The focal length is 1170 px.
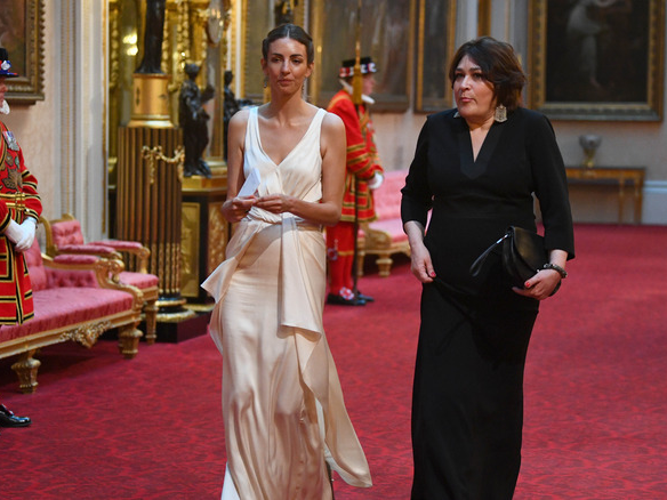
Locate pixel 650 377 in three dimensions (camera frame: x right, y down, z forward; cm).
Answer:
(197, 79, 726)

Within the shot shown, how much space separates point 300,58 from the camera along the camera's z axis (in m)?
3.92

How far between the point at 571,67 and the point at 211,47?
11.2 m

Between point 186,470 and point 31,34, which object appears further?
point 31,34

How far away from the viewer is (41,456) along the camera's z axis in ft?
17.2

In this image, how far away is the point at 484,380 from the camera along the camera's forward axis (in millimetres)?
3748

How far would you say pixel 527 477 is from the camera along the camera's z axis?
16.5 feet

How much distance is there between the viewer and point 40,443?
545 cm

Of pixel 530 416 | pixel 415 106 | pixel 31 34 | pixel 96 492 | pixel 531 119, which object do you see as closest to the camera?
pixel 531 119

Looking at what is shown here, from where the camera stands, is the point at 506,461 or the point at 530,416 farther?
the point at 530,416

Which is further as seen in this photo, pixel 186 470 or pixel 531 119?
pixel 186 470

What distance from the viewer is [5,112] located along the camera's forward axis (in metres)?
5.63

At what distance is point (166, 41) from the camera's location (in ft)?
28.9

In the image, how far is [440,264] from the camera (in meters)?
3.76

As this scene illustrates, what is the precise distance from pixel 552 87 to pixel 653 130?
5.91 ft

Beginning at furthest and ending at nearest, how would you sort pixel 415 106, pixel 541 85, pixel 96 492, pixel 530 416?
pixel 541 85
pixel 415 106
pixel 530 416
pixel 96 492

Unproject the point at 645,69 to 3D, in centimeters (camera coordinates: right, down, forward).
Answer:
(505, -292, 1884)

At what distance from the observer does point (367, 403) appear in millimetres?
6424

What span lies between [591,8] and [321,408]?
53.1 ft

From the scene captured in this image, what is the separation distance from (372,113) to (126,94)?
20.7 feet

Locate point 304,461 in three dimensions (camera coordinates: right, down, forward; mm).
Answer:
(-101, 733, 4048)

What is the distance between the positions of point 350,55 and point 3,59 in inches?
325

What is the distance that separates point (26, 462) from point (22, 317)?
0.83 meters
